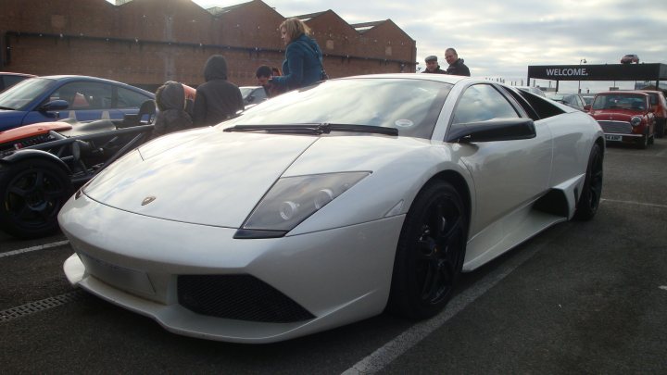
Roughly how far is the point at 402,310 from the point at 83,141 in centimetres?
341

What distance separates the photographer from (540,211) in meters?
4.05

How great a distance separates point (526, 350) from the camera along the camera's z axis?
7.47 feet

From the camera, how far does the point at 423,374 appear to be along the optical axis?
2053mm

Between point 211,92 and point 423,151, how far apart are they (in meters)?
2.92

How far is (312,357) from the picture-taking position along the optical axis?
2.14 meters

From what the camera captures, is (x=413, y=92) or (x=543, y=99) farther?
(x=543, y=99)

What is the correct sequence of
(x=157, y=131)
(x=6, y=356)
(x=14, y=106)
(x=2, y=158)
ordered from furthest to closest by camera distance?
(x=14, y=106) > (x=157, y=131) > (x=2, y=158) > (x=6, y=356)

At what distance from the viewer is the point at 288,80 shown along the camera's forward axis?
16.1ft

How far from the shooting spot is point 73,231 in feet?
7.40

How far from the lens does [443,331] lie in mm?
2432

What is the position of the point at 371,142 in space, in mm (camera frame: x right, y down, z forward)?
(176, -213, 2508)

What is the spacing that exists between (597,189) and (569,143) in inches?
37.2

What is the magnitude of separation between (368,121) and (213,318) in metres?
1.33

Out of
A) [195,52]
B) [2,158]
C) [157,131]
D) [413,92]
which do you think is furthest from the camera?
[195,52]

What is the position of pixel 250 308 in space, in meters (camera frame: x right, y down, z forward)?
(-0.30, 0.44, 1.96)

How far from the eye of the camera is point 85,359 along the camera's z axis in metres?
2.06

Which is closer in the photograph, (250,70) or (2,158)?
(2,158)

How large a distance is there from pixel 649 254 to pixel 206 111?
374cm

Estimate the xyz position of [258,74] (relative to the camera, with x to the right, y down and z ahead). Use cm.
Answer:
(-97, -146, 693)

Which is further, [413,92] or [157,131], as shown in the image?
[157,131]

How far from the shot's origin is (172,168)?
2.49 metres

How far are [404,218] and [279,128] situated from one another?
37.7 inches
